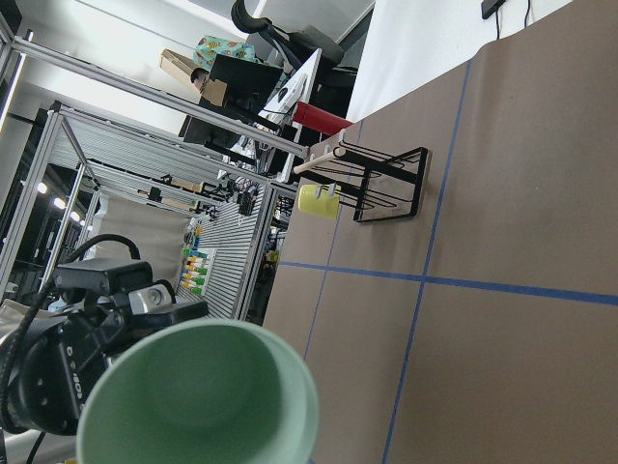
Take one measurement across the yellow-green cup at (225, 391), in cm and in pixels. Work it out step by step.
True size ≈ 8.2 cm
Endpoints: (93, 391), (316, 391)
Apparent size = 316 - 93 = 223 px
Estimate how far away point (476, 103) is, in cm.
73.6
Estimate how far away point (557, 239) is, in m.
0.52
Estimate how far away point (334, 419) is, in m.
0.88
